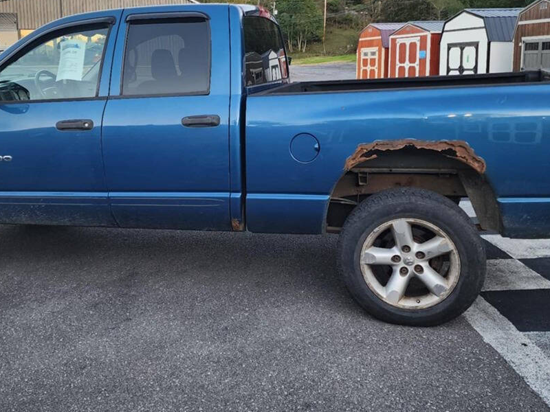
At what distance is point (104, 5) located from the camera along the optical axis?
39.7m

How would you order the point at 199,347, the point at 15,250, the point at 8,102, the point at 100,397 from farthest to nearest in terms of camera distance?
1. the point at 15,250
2. the point at 8,102
3. the point at 199,347
4. the point at 100,397

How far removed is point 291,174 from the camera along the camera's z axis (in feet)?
11.7

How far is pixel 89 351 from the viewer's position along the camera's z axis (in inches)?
127

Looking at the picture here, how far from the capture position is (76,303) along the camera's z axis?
12.6 feet

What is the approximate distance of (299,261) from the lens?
15.5 ft

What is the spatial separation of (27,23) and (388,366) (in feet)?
150

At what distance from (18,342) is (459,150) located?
2.76 metres

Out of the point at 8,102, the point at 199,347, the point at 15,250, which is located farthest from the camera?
the point at 15,250

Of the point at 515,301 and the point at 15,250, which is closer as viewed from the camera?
the point at 515,301

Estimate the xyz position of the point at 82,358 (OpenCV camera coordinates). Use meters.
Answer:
(-1.05, 0.83, 3.14)

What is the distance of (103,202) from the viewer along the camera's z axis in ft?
12.7

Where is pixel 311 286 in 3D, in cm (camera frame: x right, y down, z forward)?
(25, 57, 418)

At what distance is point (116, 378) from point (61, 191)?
4.97ft

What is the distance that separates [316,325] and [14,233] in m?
3.31

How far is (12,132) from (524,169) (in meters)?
3.25

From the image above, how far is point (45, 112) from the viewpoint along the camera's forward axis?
3811mm

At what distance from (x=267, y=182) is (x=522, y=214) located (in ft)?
4.90

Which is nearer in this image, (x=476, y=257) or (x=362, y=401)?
(x=362, y=401)

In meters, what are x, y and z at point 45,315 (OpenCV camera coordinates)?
(-1.47, 0.70, 3.66)

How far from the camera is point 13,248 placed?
4.96 metres

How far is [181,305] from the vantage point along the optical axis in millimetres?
3847

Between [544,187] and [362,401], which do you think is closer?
[362,401]
